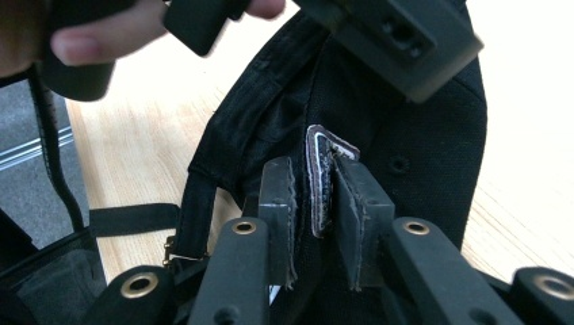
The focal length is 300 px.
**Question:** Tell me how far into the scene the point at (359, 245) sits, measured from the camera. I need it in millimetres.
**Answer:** 73 millimetres

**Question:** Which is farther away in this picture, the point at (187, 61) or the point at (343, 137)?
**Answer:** the point at (187, 61)

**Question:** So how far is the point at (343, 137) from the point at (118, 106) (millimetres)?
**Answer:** 219 millimetres

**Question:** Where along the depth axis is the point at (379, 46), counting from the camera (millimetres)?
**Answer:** 64 millimetres

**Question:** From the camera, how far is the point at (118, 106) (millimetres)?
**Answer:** 245 millimetres

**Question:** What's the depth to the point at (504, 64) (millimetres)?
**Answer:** 256 millimetres

